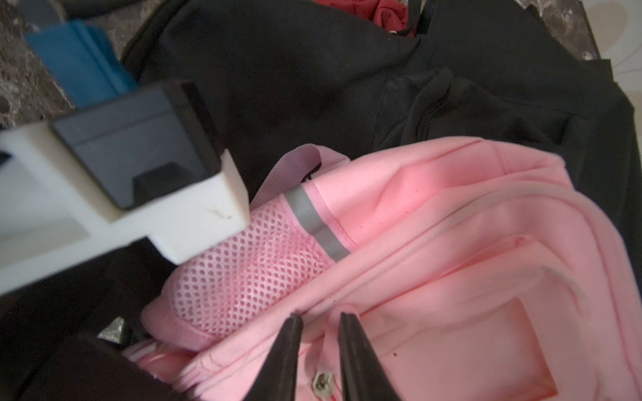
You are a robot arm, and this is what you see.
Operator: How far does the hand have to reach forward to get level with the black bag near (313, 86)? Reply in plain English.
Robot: The fingertips would draw level with the black bag near (313, 86) after a forward move of 116 mm.
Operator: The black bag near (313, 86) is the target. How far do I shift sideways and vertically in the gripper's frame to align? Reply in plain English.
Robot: To line the gripper up with the black bag near (313, 86) in its own frame, it should move 6 mm left and 83 mm up.
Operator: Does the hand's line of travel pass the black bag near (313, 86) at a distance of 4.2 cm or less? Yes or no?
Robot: No
